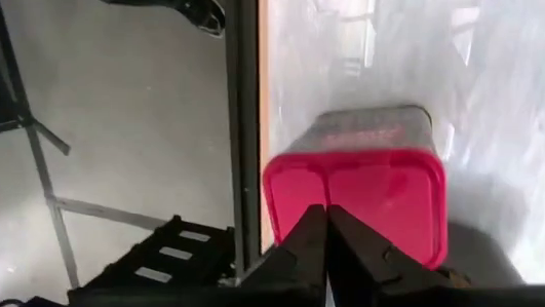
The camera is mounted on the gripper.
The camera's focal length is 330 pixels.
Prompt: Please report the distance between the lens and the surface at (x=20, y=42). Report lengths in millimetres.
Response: 1415

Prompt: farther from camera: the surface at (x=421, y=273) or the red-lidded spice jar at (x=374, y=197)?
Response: red-lidded spice jar at (x=374, y=197)

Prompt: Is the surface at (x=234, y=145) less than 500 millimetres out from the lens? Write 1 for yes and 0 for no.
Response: 1

